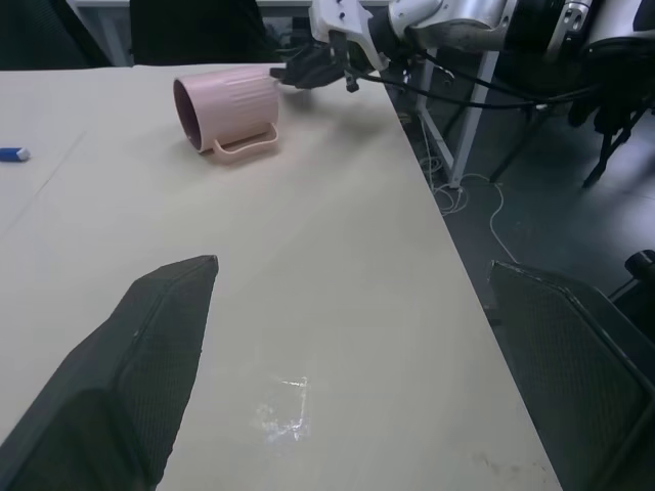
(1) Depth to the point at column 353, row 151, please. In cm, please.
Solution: 49.7 cm.
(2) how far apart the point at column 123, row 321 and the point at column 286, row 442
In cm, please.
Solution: 21.2 cm.
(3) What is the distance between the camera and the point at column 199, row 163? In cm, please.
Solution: 48.5 cm.
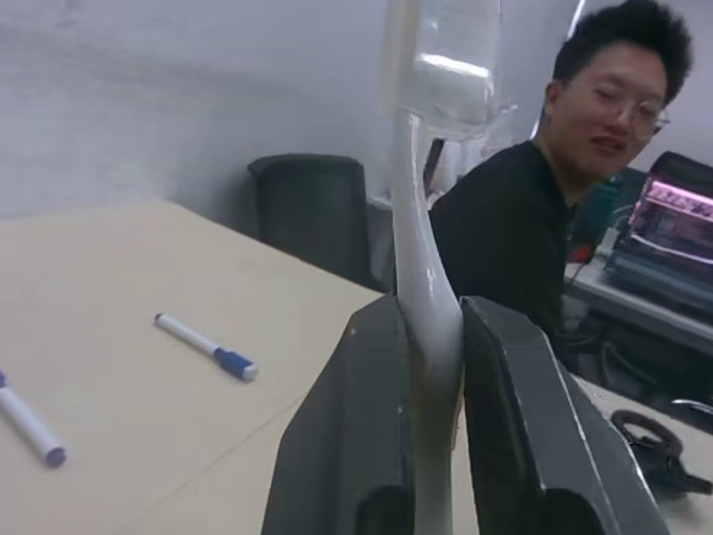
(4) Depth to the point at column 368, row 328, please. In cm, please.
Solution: 7.8 cm.
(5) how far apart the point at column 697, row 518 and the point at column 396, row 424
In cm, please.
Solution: 53.2 cm.
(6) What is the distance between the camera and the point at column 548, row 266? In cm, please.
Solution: 82.6 cm.
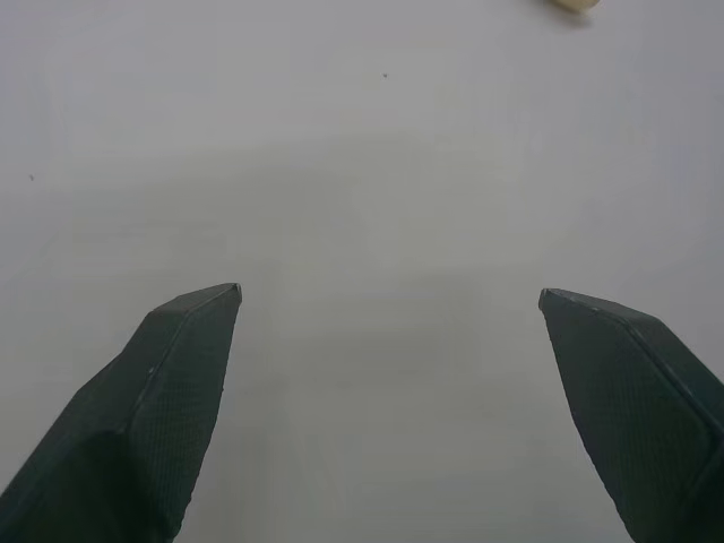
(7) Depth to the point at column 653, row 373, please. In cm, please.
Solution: 6.4 cm.
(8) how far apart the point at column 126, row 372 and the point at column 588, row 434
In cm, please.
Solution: 7.8 cm.
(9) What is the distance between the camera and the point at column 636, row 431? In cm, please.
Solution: 6.8 cm.
